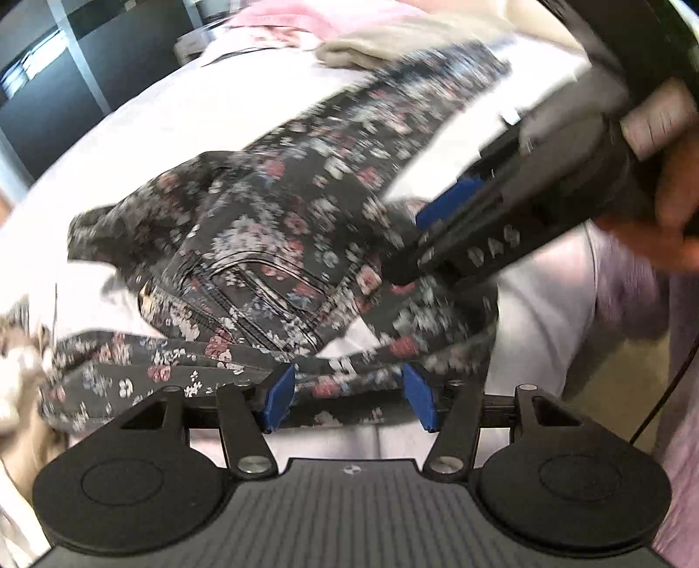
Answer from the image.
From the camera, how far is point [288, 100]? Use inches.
I'd estimate 21.1 in.
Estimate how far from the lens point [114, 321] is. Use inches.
It's about 12.4 in away.
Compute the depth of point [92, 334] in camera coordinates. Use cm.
About 28.3 cm from the camera.
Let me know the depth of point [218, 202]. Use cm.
Somewhere near 27.9 cm.
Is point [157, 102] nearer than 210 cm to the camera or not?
Yes.
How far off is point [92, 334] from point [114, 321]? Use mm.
Estimated: 36 mm.
